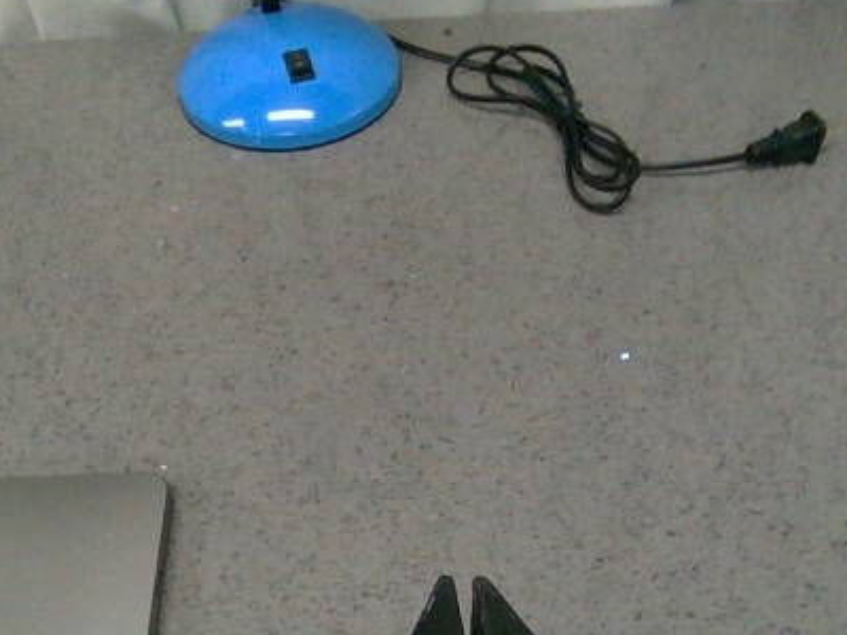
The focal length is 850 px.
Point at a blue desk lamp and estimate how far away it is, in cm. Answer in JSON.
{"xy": [289, 75], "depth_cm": 49.0}
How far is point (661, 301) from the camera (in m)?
0.404
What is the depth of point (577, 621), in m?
0.311
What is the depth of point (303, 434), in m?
0.369
